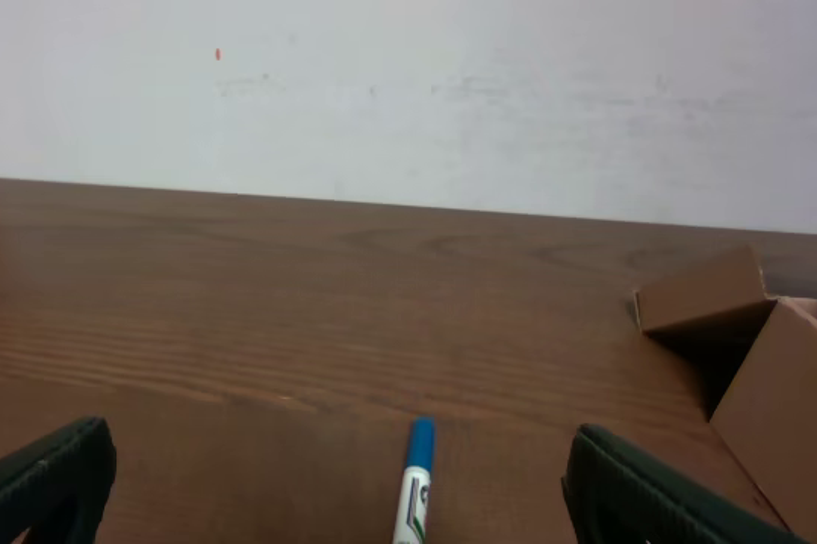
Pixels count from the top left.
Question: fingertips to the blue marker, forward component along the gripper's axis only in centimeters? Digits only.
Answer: 12.1

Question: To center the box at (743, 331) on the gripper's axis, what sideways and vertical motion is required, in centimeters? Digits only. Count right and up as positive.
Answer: 27.4, -10.7

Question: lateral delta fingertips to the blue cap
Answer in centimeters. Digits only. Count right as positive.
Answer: 5.3

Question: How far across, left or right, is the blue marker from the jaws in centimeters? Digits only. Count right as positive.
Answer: 4.4

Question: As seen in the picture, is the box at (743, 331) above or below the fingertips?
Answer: above

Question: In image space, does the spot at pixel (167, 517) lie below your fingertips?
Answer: yes

